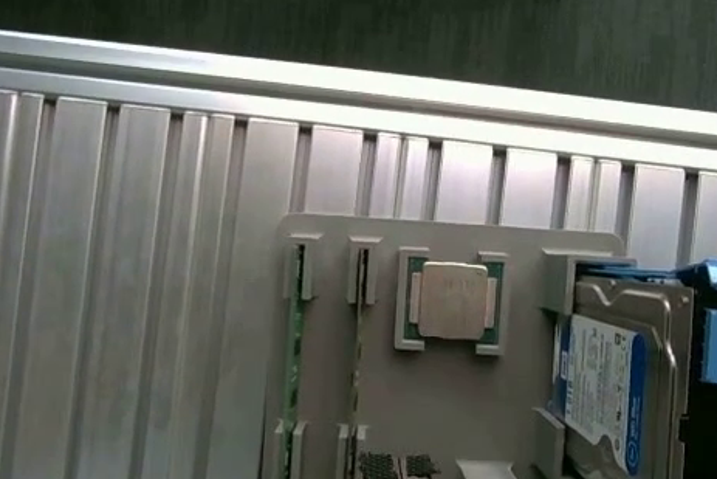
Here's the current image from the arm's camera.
### the square silver processor seen at (x=452, y=287), width
Measure in centimeters. No need to be exact.
4 cm

### What's the camera's distance to the square silver processor seen at (x=452, y=287), in centimeters? No need to be exact.
35 cm

